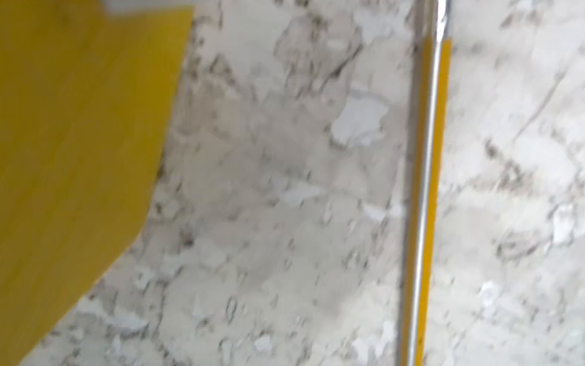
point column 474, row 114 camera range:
4.7 in
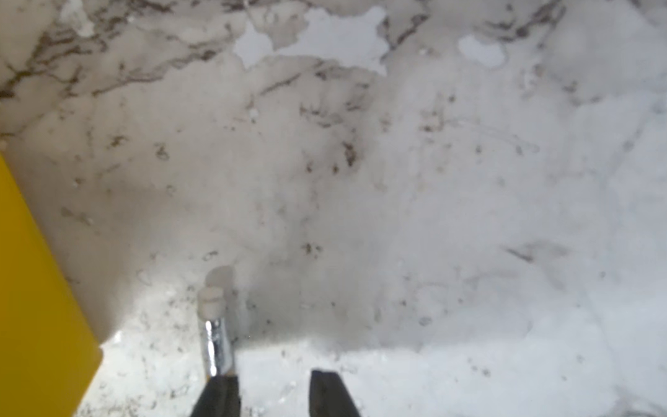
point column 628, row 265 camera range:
4.5 in
